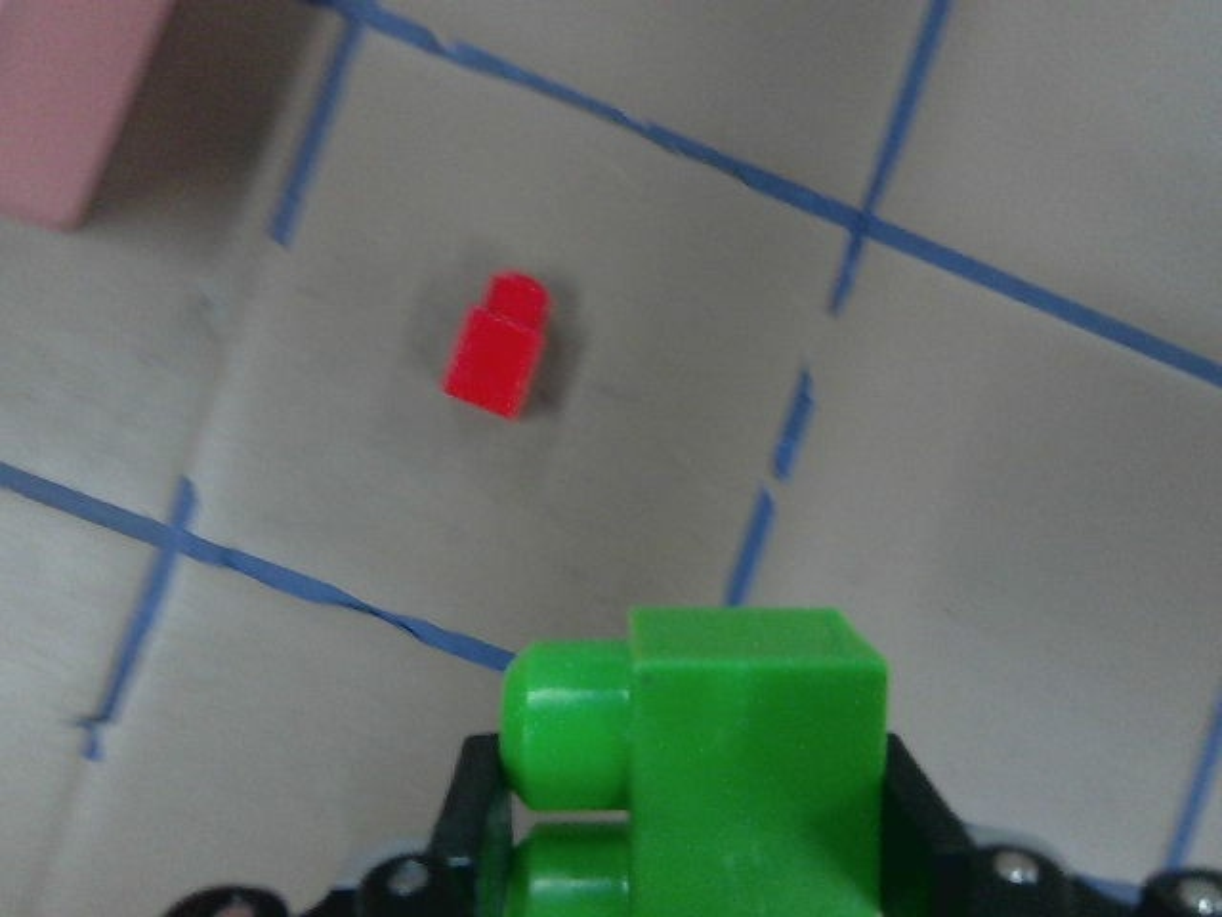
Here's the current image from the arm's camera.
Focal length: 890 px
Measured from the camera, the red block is thirty-eight centimetres away.
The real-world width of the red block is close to four centimetres.
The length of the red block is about six centimetres.
